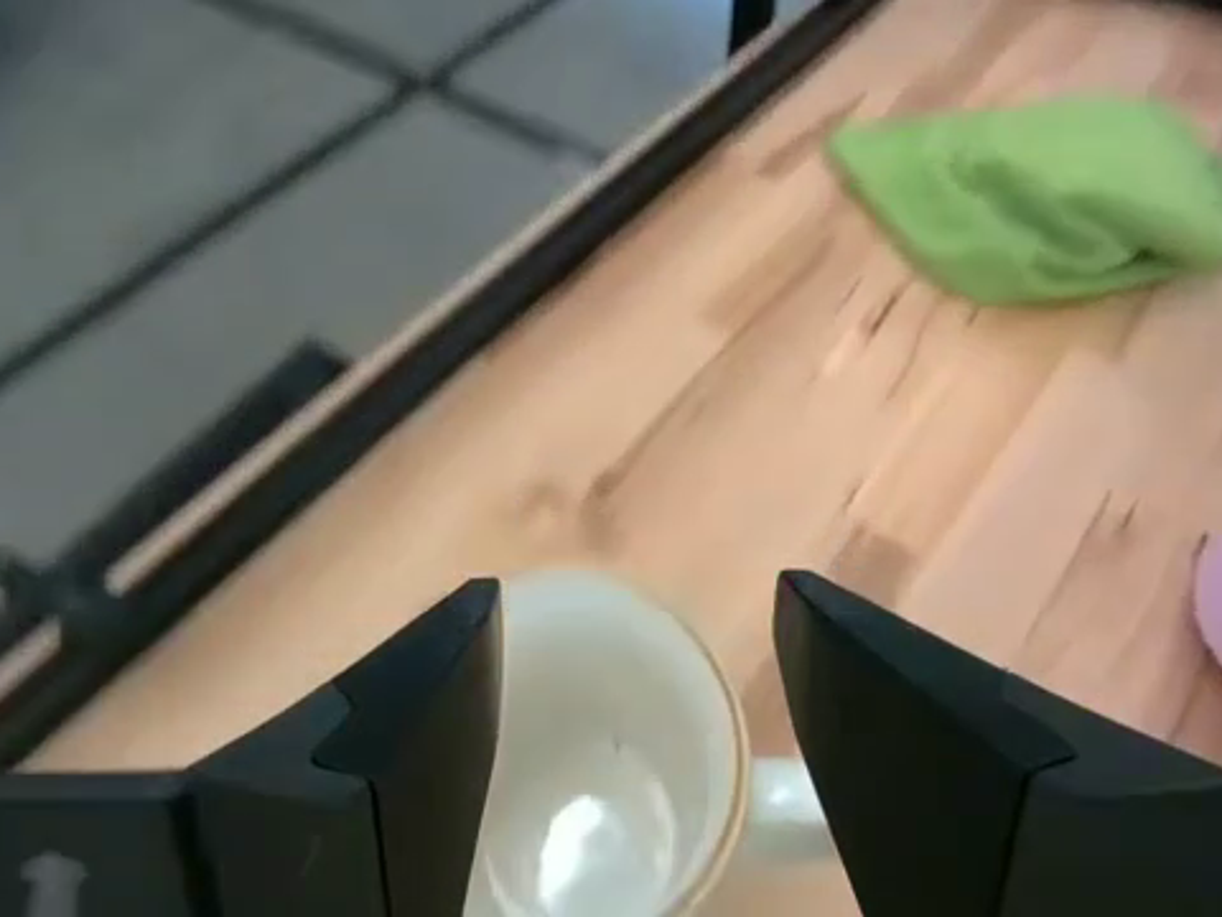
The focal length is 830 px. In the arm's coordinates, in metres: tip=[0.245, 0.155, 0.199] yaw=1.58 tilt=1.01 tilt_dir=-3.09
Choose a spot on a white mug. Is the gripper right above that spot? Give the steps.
White mug: pixel (632, 790)
Where the gripper would land: (630, 821)
Offset right in the image ≈ 0.001 m
Offset up in the image ≈ 0.007 m
Image right, in the arm's axes = (cos(yaw), sin(yaw)) = (cos(1.58), sin(1.58)) = (-0.009, 1.000)
Image up, in the arm's axes = (-sin(yaw), cos(yaw)) = (-1.000, -0.009)
Move = offset right × image right + offset up × image up = 0.001 × (-0.009, 1.000) + 0.007 × (-1.000, -0.009) = (-0.007, 0.001) m
Goal = tip + move = (0.245, 0.155) + (-0.007, 0.001) = (0.238, 0.156) m
Length of the move = √((-0.007)² + 0.001²) = 0.007 m
Lined up (within 0.02 m)? 0.007 < 0.02, so yes
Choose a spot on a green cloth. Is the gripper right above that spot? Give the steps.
Green cloth: pixel (1062, 199)
Where the gripper would land: (630, 821)
Offset right in the image ≈ 0.213 m
Offset up in the image ≈ 0.276 m
Image right, in the arm's axes = (cos(yaw), sin(yaw)) = (cos(1.58), sin(1.58)) = (-0.009, 1.000)
Image up, in the arm's axes = (-sin(yaw), cos(yaw)) = (-1.000, -0.009)
Move = offset right × image right + offset up × image up = 0.213 × (-0.009, 1.000) + 0.276 × (-1.000, -0.009) = (-0.278, 0.211) m
Goal = tip + move = (0.245, 0.155) + (-0.278, 0.211) = (-0.033, 0.366) m
Length of the move = √((-0.278)² + 0.211²) = 0.349 m
Lined up (within 0.02 m)? 0.349 ≥ 0.02, so no
